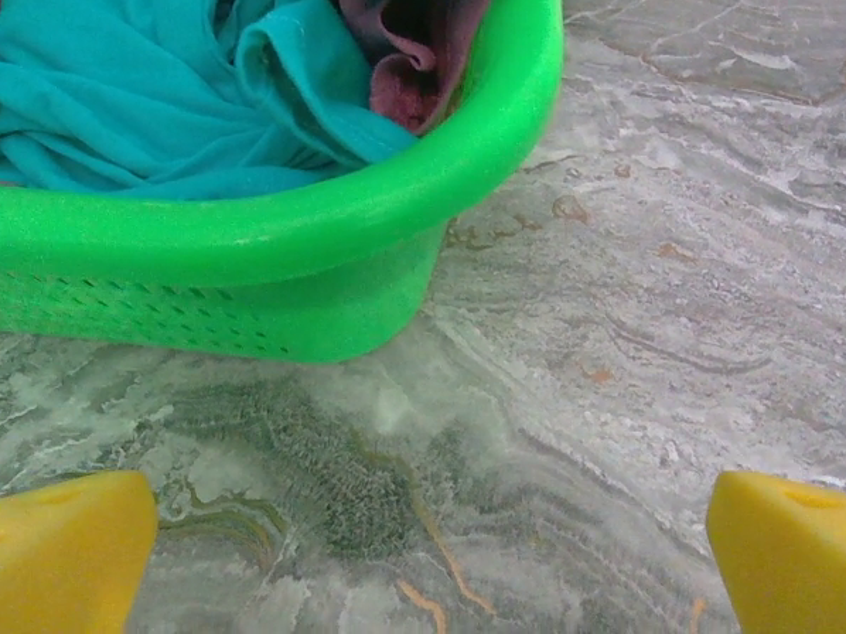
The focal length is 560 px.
Getting the crumpled teal t-shirt at (146, 82) to the green basket at (287, 238) means moving it which way on screen, right or left?
right

The maroon t-shirt at (408, 61) stays where it is. Does the crumpled teal t-shirt at (146, 82) need to be moved left or right to reach it?
right

Which vertical direction in the image should the gripper move in to line up with the crumpled teal t-shirt at (146, 82)?
up

Using the maroon t-shirt at (408, 61) as the anchor, which vertical direction in the image is the green basket at (287, 238)? Answer up or down.
down

Imagine the robot picked up the green basket at (287, 238) and placed it at the crumpled teal t-shirt at (146, 82). Would it have moved the object closer to the camera or farther from the camera?
farther

Quick one: is the green basket at (287, 238) farther from the lens than the maroon t-shirt at (408, 61), or closer?
closer

